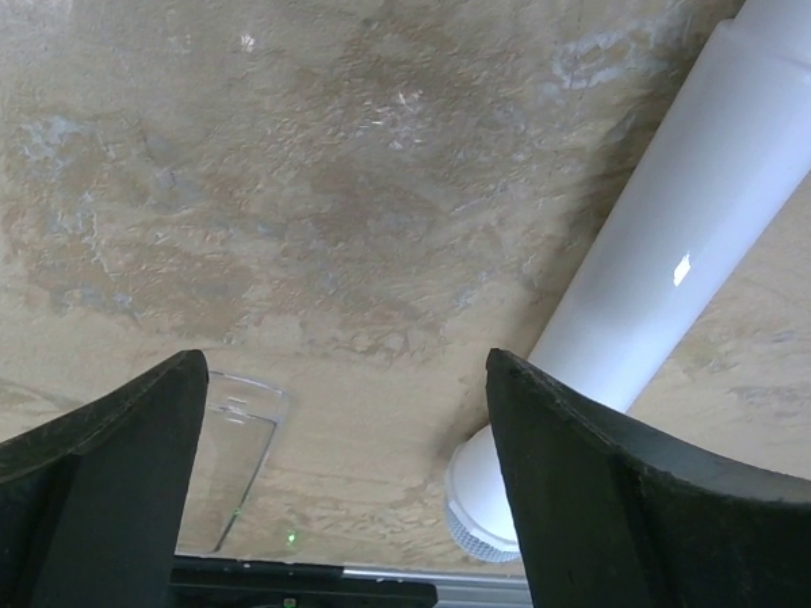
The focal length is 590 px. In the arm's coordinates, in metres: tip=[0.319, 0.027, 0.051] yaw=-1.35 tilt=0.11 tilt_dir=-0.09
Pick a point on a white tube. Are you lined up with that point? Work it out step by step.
White tube: pixel (783, 76)
Spot straight below the gripper: (338, 275)
Offset right in the image ≈ 0.086 m
Offset up in the image ≈ 0.074 m
Image right, in the arm's axes = (cos(yaw), sin(yaw)) = (cos(-1.35), sin(-1.35)) = (0.219, -0.976)
Image up, in the arm's axes = (-sin(yaw), cos(yaw)) = (0.976, 0.219)
Move = offset right × image right + offset up × image up = 0.086 × (0.219, -0.976) + 0.074 × (0.976, 0.219) = (0.091, -0.068) m
Target = tip + move = (0.319, 0.027) + (0.091, -0.068) = (0.410, -0.041) m
Distance to move = √(0.091² + (-0.068)²) = 0.114 m
Lined up (within 0.02 m)? 0.114 ≥ 0.02, so no
